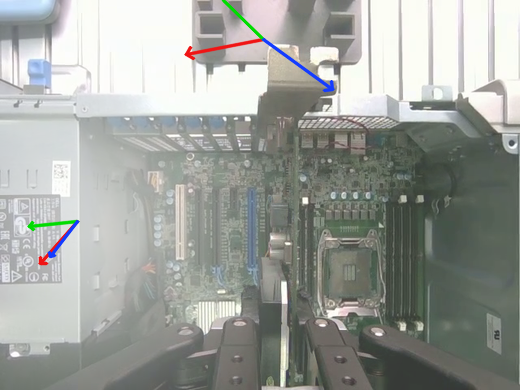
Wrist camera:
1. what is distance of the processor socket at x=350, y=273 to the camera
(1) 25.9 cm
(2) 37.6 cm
2
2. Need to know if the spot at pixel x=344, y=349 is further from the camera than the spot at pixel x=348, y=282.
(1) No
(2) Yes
1
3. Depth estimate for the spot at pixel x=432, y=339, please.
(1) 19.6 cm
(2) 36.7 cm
2
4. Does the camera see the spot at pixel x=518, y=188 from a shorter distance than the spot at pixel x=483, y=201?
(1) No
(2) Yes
2
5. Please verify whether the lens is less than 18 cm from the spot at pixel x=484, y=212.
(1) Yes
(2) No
2
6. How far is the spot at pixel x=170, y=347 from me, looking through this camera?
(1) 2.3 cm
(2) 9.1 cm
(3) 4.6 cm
2
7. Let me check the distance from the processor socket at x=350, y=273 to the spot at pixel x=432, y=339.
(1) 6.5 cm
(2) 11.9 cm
2
